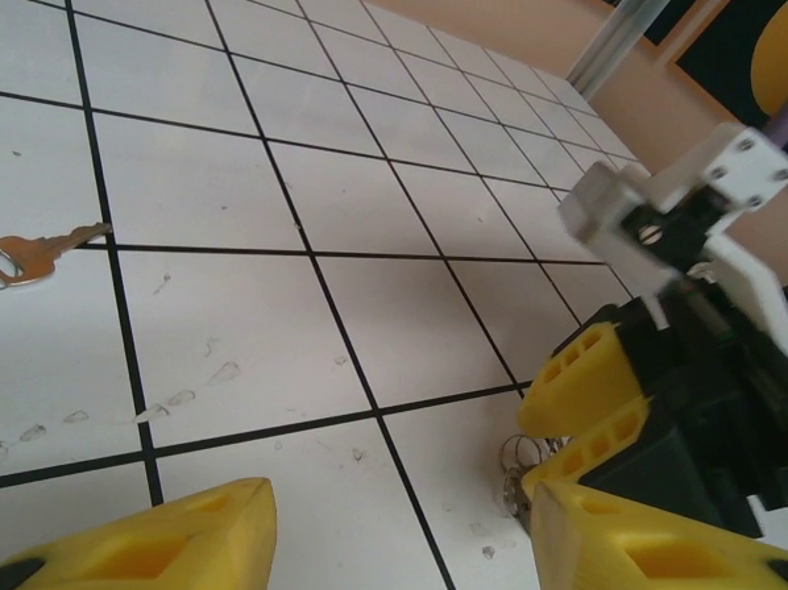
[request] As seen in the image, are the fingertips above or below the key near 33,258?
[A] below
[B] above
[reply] [A]
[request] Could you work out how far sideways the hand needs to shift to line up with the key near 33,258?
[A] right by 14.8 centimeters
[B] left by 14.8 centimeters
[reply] [B]
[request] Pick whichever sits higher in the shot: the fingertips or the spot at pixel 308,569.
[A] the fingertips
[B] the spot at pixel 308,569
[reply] [A]
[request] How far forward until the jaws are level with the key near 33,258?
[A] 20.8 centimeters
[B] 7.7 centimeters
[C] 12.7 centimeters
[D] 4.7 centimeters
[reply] [C]
